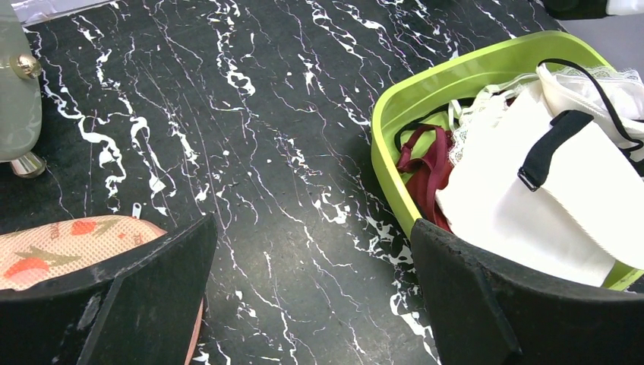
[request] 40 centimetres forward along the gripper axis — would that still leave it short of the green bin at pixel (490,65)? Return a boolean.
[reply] false
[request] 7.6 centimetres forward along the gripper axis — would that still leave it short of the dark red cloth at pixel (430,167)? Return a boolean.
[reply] true
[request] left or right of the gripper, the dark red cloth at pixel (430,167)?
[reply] The answer is right.
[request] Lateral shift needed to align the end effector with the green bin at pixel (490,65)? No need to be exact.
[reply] 0.22 metres to the right, roughly.
